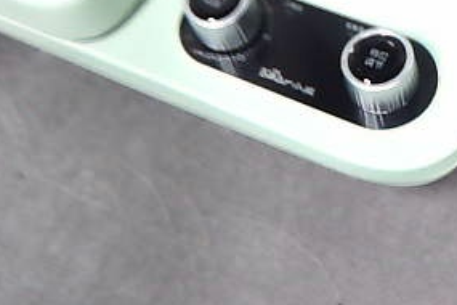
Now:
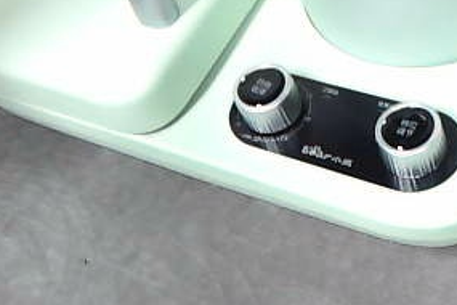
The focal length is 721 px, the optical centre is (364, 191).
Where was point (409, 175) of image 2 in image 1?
[376, 111]
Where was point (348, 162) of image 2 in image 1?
[310, 91]
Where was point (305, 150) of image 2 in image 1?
[263, 73]
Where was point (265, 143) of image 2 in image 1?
[219, 62]
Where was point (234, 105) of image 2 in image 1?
[185, 16]
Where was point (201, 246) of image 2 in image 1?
[147, 166]
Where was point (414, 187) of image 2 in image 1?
[381, 123]
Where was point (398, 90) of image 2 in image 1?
[367, 10]
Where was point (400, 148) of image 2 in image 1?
[367, 81]
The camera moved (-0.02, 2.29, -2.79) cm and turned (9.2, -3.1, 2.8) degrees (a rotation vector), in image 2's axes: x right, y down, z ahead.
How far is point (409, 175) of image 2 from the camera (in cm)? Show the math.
Match in image 1: (376, 111)
Lens distortion: small
Without the rotation = (376, 111) rotated by (-9.2, 3.1, -2.8) degrees = (414, 226)
Parallax in y = 226 - 175 = 51 px
Pixels from centre = 226 - 191 = 35 px
Depth = (focal length * move down - pixels from centre * move ahead) / parallax = (721 * 2.29 - 35 * (-2.79)) / 51 = (1651.09 - (-97.65)) / 51 = 1748.74 / 51 = 34.3 cm
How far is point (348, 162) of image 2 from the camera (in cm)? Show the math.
Match in image 1: (310, 91)
Lens distortion: small
Without the rotation = (310, 91) rotated by (-9.2, 3.1, -2.8) degrees = (348, 209)
Parallax in y = 209 - 162 = 47 px
Pixels from centre = 209 - 191 = 18 px
Depth = (focal length * move down - pixels from centre * move ahead) / parallax = (721 * 2.29 - 18 * (-2.79)) / 47 = (1651.09 - (-50.22)) / 47 = 1701.31 / 47 = 36.2 cm
